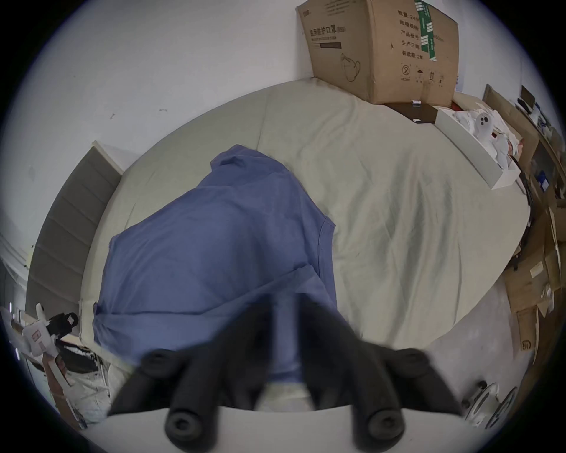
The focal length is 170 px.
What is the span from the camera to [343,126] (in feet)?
1.193

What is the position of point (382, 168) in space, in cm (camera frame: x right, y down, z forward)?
(19.0, -11.2, 27.3)

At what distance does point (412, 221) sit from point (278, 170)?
24.6 centimetres

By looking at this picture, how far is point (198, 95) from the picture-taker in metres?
0.687

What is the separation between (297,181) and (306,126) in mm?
224

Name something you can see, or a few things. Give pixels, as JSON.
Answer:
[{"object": "shirt", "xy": [215, 246]}, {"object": "white tray", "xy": [478, 147]}]

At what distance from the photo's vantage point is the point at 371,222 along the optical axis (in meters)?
0.229

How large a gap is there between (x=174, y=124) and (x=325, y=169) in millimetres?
1041

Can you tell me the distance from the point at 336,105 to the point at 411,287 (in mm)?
554

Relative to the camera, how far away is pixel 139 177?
58.7 cm

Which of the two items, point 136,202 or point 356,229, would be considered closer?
point 356,229

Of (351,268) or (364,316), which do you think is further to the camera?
(351,268)

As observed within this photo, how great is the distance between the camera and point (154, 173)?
1.724 ft

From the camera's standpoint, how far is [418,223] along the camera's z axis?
20.7 cm

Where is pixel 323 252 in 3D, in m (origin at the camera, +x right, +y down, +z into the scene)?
(0.053, 0.033, 0.215)

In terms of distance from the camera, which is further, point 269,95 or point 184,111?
point 184,111

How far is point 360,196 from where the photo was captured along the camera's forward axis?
25.5 centimetres

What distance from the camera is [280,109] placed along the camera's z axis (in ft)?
1.621
